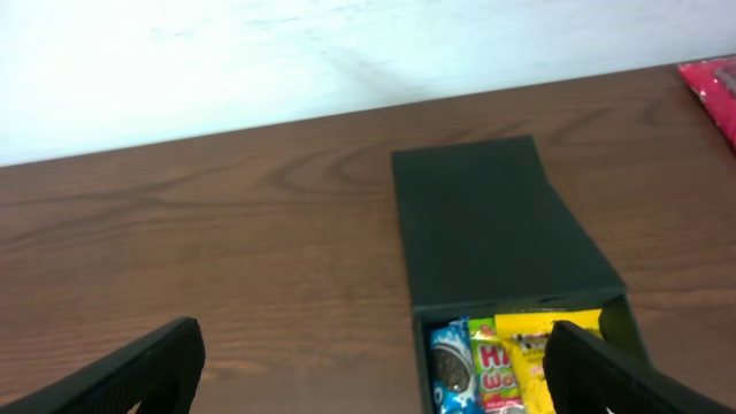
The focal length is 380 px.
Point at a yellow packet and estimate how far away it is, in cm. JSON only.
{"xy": [522, 328], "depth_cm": 37.1}
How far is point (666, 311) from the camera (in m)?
0.408
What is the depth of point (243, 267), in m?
0.475
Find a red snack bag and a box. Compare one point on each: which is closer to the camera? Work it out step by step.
Red snack bag: pixel (708, 75), depth ≈ 50.9 cm
Box: pixel (504, 258), depth ≈ 39.0 cm
Depths: 39.0 < 50.9
Closer: box
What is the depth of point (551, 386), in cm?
9.3
